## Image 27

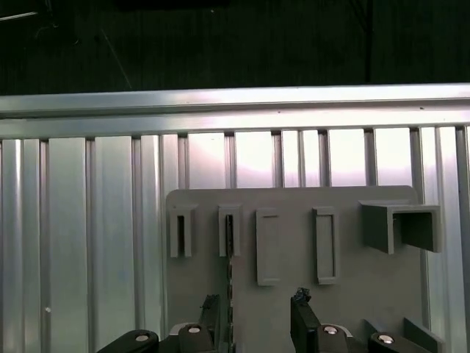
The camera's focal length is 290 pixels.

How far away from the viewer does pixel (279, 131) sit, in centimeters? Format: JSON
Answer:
{"value_cm": 25.0}
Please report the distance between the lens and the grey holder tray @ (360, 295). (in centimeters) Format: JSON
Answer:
{"value_cm": 23.7}
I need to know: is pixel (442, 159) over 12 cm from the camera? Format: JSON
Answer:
{"value": true}
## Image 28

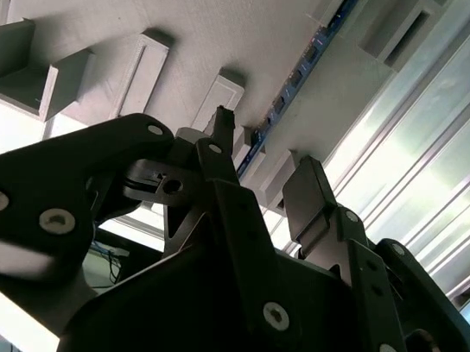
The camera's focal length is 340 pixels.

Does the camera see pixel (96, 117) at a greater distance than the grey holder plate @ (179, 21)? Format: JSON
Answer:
{"value": true}
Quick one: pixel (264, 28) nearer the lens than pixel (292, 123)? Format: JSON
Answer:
{"value": true}
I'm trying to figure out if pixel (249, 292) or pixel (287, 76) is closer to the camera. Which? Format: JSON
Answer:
{"value": "pixel (249, 292)"}
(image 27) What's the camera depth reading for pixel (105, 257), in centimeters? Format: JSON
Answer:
{"value_cm": 24.3}
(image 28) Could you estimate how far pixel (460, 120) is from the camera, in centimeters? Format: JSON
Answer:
{"value_cm": 22.0}
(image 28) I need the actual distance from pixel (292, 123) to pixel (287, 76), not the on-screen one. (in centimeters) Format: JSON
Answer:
{"value_cm": 3.0}
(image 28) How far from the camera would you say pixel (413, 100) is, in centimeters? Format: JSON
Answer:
{"value_cm": 21.4}
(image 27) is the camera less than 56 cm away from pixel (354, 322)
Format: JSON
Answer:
{"value": true}
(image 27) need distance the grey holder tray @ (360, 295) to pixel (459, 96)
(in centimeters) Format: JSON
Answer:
{"value_cm": 19.0}
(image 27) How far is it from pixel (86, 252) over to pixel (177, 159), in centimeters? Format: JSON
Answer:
{"value_cm": 10.9}
